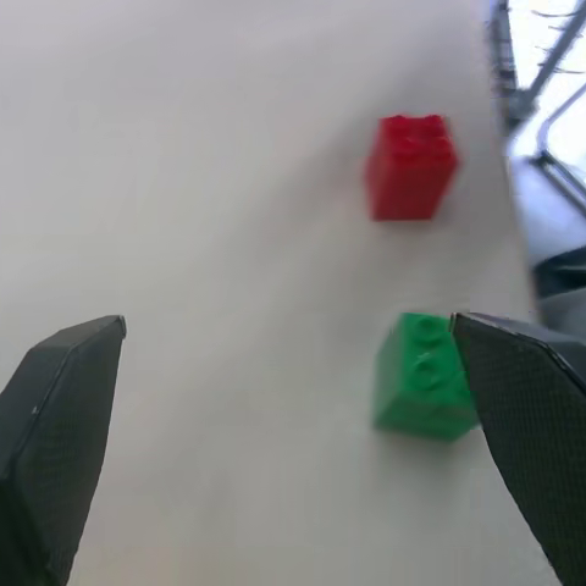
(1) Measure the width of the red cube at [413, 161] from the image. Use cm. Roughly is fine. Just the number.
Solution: 4
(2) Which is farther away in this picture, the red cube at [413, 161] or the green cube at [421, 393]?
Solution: red cube
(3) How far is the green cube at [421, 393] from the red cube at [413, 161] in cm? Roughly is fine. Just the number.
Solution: 10
